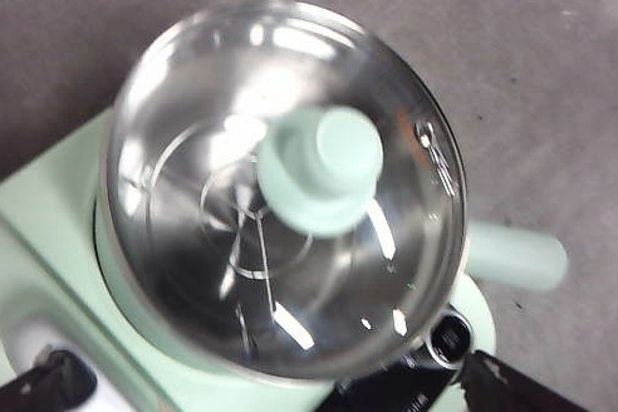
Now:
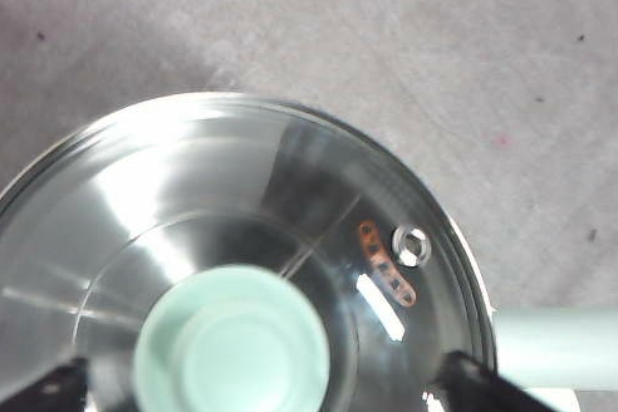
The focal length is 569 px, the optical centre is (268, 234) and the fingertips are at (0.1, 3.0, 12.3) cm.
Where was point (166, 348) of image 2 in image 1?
[286, 141]
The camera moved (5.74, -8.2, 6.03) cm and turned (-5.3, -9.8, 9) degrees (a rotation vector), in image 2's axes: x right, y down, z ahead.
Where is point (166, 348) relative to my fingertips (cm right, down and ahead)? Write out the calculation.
Match in image 1: (286, 141)
Lens distortion: small
Without the rotation = (286, 141) rotated by (5.3, 9.8, -9) degrees = (366, 74)
Disparity in y = 74 − 348 = -274 px
Pixels from centre = 74 − 234 = -160 px
Depth = (focal length × move down − pixels from centre × move ahead) ÷ disparity = (569 × (-8.2) − (-160) × 6.03) ÷ (-274) = (-4665.8 − (-964.8)) ÷ (-274) = -3701 ÷ (-274) = 13.5 cm
Right of the camera = (x − centre x) × depth ÷ focal length = (166 − 268) × 13.5 ÷ 569 = -2.4 cm
Down from the camera = (y − centre y) × depth ÷ focal length = (348 − 234) × 13.5 ÷ 569 = 2.7 cm
Offset = (right, down, depth) − fingertips = (-2.4, 2.7, 13.5) − (0.1, 3.0, 12.3) = (-2.5, -0.3, 1.2) cm
Between the fingers? maybe
